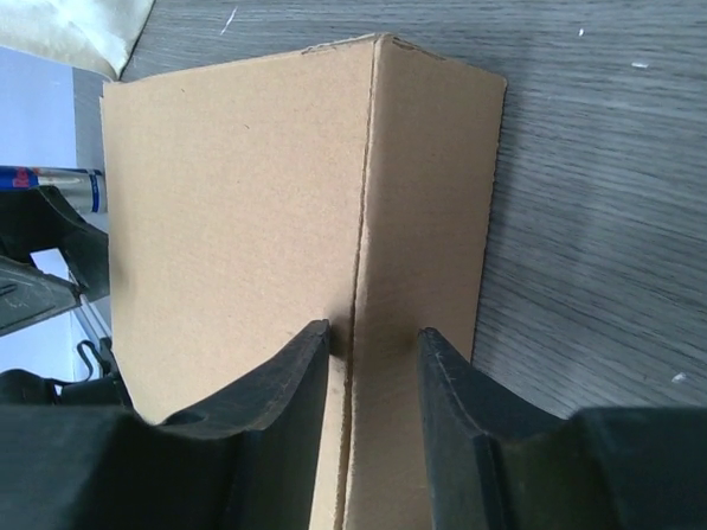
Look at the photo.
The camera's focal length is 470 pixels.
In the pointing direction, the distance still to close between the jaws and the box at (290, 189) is 3.9 cm.
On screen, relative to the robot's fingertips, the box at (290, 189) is higher.
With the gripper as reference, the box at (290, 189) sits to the left.
